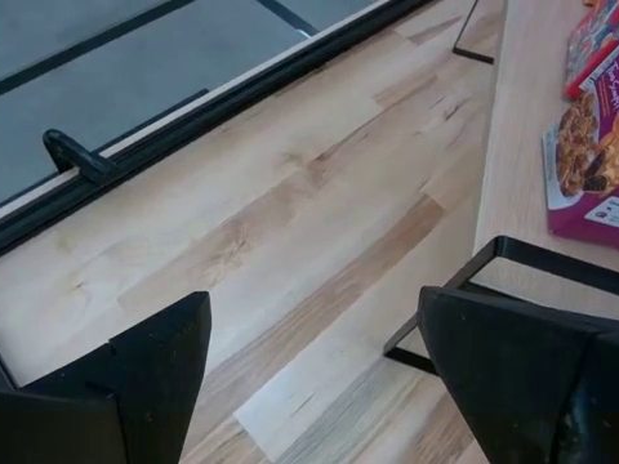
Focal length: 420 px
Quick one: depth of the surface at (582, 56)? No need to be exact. 29 centimeters
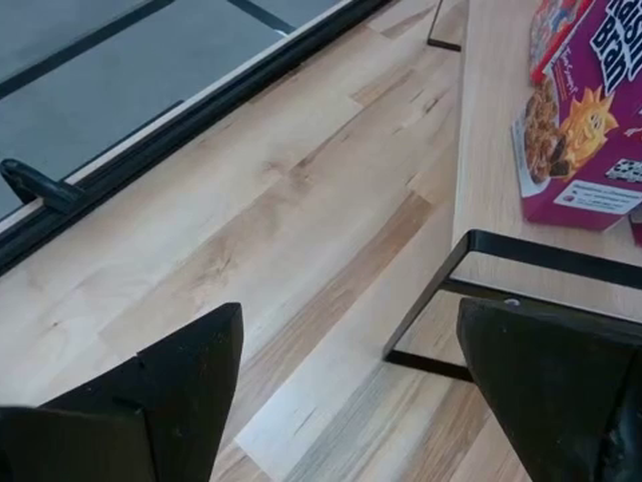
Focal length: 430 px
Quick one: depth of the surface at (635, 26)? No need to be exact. 17 centimeters
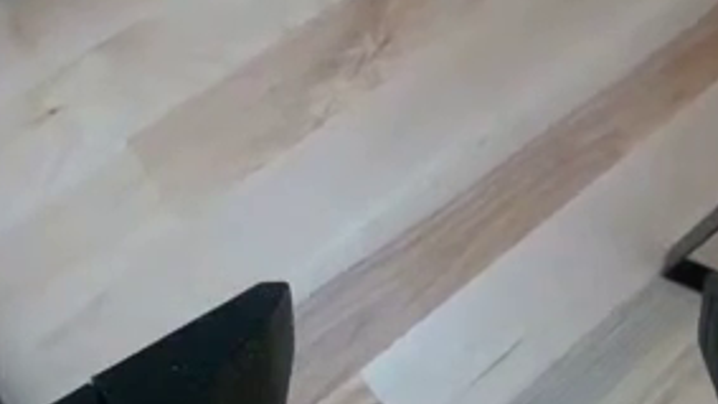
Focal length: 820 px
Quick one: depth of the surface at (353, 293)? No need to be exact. 31 centimeters
